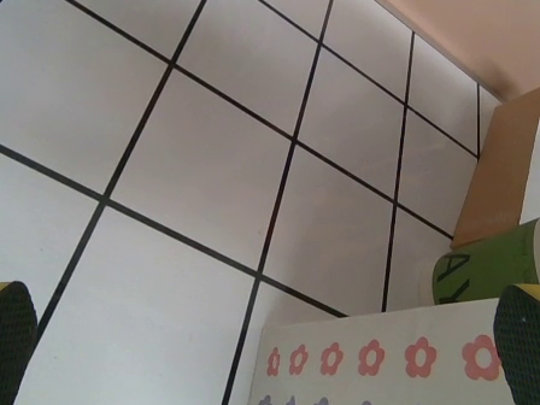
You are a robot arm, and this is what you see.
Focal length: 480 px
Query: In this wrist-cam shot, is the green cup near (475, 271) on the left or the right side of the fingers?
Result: right
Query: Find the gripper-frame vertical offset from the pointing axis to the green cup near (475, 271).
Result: 5.8 inches down
